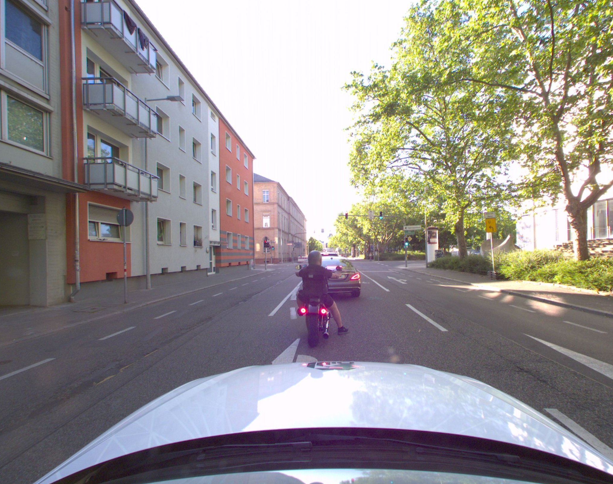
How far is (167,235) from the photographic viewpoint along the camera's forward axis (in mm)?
15996

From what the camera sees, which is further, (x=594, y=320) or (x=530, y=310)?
(x=530, y=310)

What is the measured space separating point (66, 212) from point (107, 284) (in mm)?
3033

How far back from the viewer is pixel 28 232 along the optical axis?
973 cm

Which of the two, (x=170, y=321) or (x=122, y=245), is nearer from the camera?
(x=170, y=321)

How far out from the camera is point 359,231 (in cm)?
6921

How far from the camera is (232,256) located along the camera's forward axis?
993 inches

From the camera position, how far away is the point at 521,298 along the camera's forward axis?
904 cm

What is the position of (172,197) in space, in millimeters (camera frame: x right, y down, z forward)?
(-7165, -2337, 16250)

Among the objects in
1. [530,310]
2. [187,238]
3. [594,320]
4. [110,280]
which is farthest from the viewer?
[187,238]

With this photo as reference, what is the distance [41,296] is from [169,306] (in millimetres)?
3712

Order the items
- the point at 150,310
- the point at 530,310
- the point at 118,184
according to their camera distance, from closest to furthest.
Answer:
the point at 530,310 → the point at 150,310 → the point at 118,184

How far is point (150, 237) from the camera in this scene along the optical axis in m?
14.3

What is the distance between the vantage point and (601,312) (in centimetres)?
666

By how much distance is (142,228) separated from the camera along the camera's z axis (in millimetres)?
13671

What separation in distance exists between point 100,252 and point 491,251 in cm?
1960

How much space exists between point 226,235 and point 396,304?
1838cm

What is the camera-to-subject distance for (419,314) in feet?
22.5

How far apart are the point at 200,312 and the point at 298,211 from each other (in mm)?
69041

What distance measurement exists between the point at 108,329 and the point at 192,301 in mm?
3908

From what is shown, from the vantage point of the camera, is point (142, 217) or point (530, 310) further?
point (142, 217)

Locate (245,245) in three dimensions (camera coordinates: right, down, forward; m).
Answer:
(-6.10, 0.43, 30.23)

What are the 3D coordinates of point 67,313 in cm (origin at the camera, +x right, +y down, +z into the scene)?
(-665, 200, 853)
